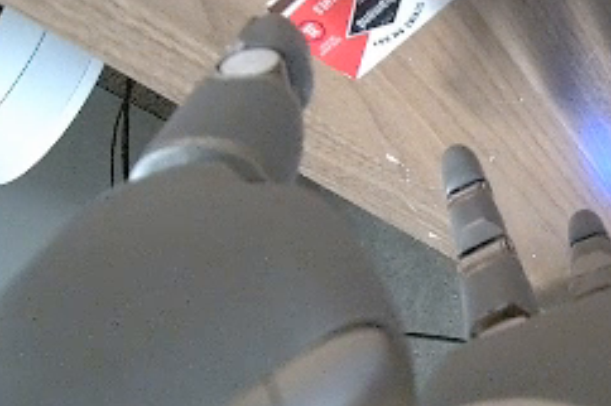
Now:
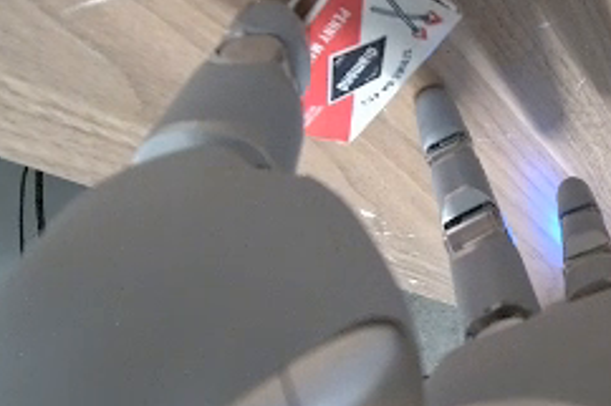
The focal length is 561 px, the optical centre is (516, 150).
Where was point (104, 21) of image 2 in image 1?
out of view
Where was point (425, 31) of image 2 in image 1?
out of view
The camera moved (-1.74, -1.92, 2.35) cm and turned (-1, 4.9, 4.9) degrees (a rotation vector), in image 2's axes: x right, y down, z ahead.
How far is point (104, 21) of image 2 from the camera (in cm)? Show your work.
Match in image 1: out of view, so can't triangulate
Depth by eye ≈ 12.8 cm
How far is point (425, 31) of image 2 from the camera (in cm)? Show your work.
Match in image 1: out of view, so can't triangulate
Depth by eye ≈ 14.7 cm
